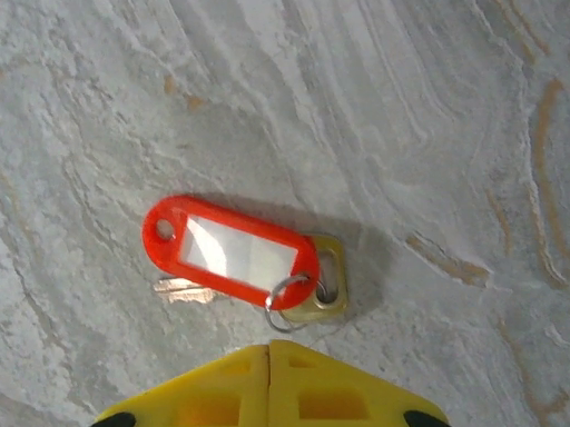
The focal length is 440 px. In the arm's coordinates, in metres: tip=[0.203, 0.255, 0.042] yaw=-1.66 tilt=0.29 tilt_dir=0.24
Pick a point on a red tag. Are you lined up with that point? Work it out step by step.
Red tag: at (238, 255)
Where the gripper would land: (276, 316)
Gap right in the image ≈ -0.011 m
Gap up in the image ≈ 0.017 m
Image right, in the arm's axes = (cos(yaw), sin(yaw)) = (cos(-1.66), sin(-1.66)) = (-0.089, -0.996)
Image up, in the arm's axes = (-sin(yaw), cos(yaw)) = (0.996, -0.089)
Move = gap right · image right + gap up · image up = -0.011 · (-0.089, -0.996) + 0.017 · (0.996, -0.089) = (0.018, 0.009) m
Target = tip + move = (0.203, 0.255) + (0.018, 0.009) = (0.221, 0.264) m
Length of the move = √(0.018² + 0.009²) = 0.02012 m
Lined up (within 0.02 m)? 0.02012 ≥ 0.02, so no
